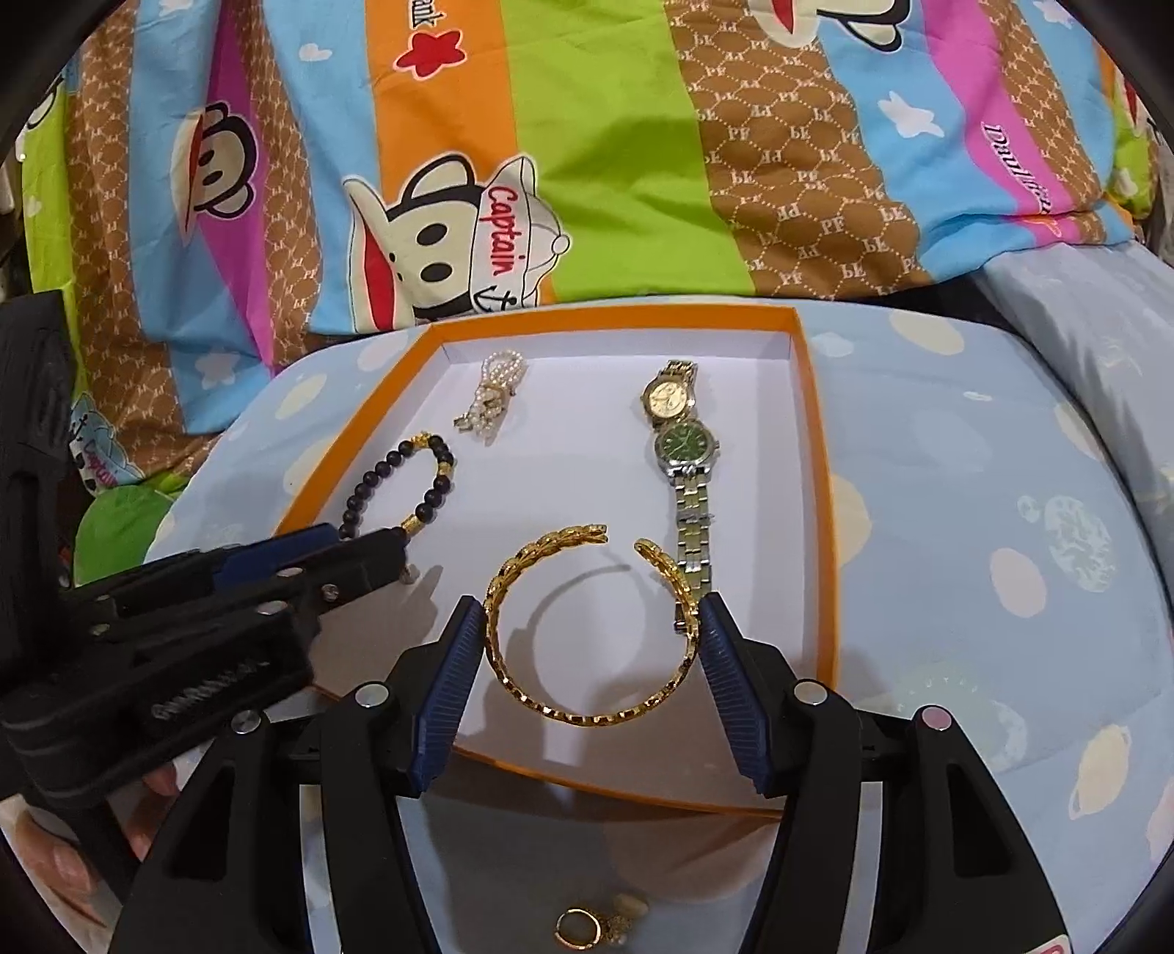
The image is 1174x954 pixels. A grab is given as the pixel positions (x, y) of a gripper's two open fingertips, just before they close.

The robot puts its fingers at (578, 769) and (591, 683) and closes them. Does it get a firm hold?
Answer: Yes

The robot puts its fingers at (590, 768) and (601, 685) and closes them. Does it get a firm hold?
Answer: Yes

